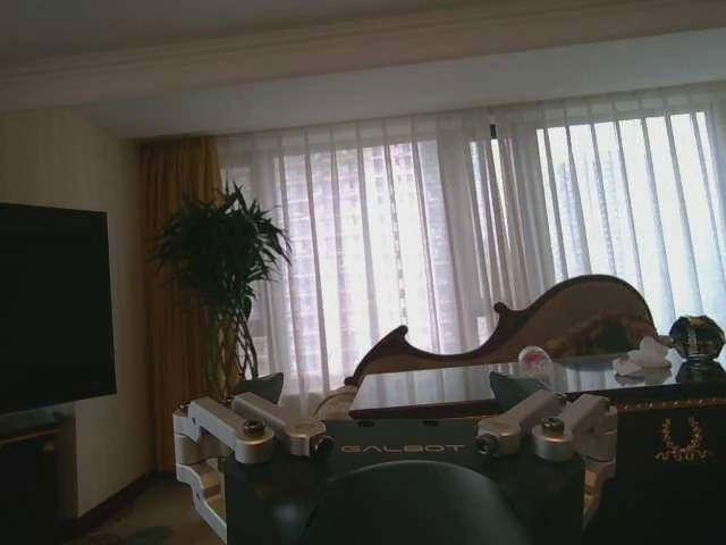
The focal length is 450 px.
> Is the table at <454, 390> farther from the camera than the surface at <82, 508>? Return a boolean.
False
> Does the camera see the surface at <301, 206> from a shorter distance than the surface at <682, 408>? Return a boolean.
False
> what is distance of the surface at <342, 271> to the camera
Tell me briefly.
313 centimeters, roughly.
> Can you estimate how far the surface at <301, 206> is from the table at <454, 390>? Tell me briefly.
About 246 centimeters apart.
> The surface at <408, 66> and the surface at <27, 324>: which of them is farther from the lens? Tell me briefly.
The surface at <408, 66> is more distant.
